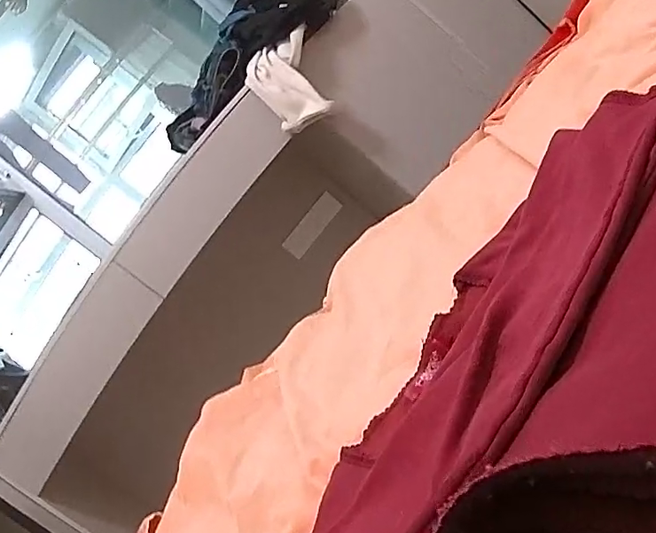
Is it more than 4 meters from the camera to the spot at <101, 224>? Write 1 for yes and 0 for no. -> 0
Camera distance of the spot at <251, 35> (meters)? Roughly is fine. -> 2.1 meters
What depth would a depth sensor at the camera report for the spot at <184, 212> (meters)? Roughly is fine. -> 2.0 meters
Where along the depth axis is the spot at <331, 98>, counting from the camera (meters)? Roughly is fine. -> 2.1 meters
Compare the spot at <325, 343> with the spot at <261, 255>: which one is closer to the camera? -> the spot at <325, 343>
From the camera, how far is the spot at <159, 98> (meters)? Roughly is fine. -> 3.0 meters
